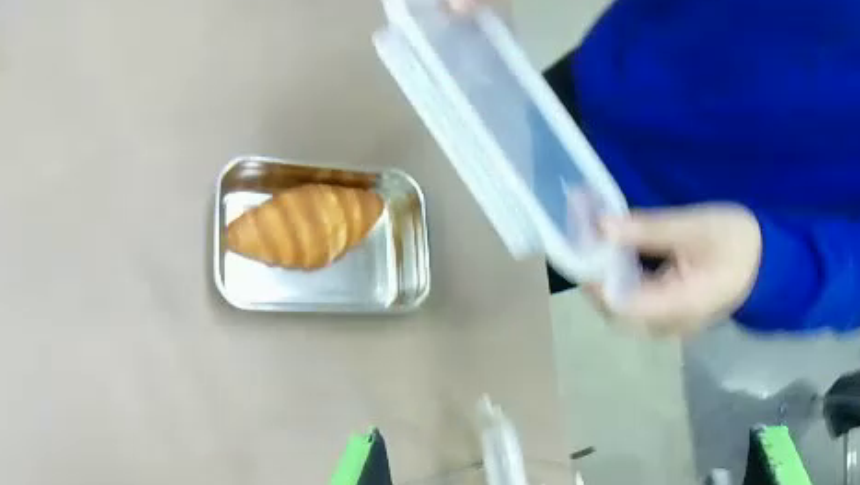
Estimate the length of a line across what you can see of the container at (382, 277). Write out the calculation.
True span ≈ 18.9 cm
Edge pixels: (214, 232), (426, 239)
Span in pixels = √((426 − 214)² + (239 − 232)²) = 212 px
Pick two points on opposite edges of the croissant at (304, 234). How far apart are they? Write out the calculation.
True span ≈ 7.3 cm
Edge pixels: (304, 185), (304, 270)
Span in pixels = 270 − 185 = 85 px
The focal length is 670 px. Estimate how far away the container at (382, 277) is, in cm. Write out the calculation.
Depth = focal length × true span ÷ span in pixels = 670 × 18.9 ÷ 212 = 59.7 cm
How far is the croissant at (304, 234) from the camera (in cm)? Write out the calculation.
Depth = focal length × true span ÷ span in pixels = 670 × 7.3 ÷ 85 = 57.5 cm
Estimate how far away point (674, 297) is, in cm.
40.0
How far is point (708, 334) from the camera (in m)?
2.12
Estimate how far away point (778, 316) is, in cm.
43.4
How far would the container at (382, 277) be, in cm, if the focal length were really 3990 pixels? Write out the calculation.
Depth = focal length × true span ÷ span in pixels = 3990 × 18.9 ÷ 212 = 355.7 cm
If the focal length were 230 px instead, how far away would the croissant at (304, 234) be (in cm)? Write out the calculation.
Depth = focal length × true span ÷ span in pixels = 230 × 7.3 ÷ 85 = 19.8 cm
